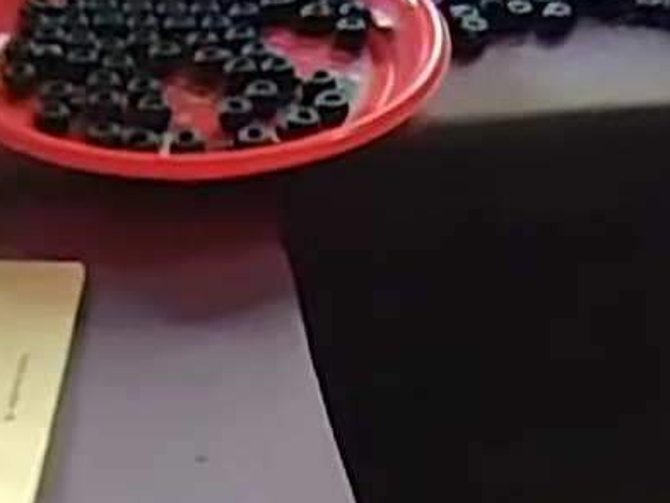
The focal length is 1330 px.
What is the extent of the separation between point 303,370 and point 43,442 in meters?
0.097

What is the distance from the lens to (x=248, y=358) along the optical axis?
1.620 ft

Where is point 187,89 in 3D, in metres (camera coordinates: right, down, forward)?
(-0.068, -0.074, 0.604)

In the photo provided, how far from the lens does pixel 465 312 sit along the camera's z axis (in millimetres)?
676

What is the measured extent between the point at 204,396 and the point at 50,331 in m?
0.067

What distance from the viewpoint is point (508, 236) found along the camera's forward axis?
648mm

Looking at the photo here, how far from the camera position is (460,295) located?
0.666 meters

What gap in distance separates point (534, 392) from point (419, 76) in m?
0.208

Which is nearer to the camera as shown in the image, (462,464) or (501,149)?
(501,149)

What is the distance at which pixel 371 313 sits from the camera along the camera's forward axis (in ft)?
2.174

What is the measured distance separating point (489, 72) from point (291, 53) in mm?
95

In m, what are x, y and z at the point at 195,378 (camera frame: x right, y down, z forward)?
(-0.051, 0.046, 0.483)

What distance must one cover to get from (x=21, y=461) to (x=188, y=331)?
9.5 centimetres

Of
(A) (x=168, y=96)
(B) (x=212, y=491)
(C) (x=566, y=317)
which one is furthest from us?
(C) (x=566, y=317)

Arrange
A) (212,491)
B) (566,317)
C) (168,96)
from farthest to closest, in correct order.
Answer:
(566,317), (168,96), (212,491)

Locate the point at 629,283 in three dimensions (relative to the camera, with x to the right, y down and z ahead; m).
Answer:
(0.150, 0.016, 0.690)

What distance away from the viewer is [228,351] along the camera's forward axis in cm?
49.8

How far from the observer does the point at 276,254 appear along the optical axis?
0.553m

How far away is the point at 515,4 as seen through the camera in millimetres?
688

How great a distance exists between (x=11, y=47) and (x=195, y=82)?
9.3 cm

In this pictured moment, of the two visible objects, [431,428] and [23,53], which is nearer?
[23,53]

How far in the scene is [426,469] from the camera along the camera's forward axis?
29.17 inches

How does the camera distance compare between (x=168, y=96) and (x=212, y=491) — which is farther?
(x=168, y=96)
